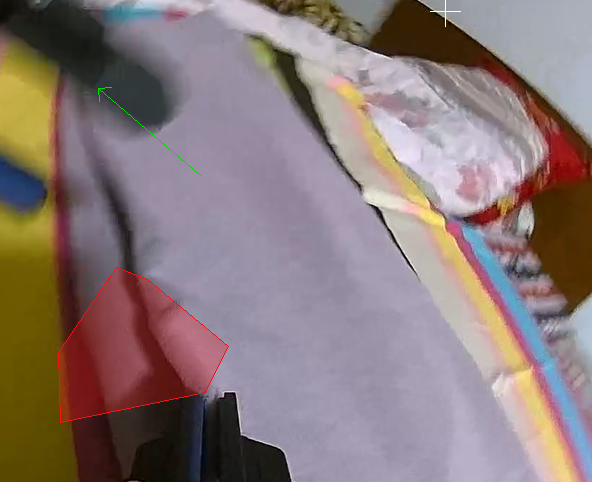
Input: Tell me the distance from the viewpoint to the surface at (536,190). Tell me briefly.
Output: Maybe 123.8cm.
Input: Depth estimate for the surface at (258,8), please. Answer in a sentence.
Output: I'd say 111.0cm.
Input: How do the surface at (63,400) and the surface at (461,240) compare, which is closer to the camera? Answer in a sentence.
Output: The nearer one is the surface at (63,400).
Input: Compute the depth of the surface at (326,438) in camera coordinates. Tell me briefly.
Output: 14.9cm from the camera.
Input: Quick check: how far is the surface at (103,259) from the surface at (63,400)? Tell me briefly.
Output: Looks like 5.6cm.
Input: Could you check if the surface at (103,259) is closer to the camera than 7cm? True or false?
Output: False.
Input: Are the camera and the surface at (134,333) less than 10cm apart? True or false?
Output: False.
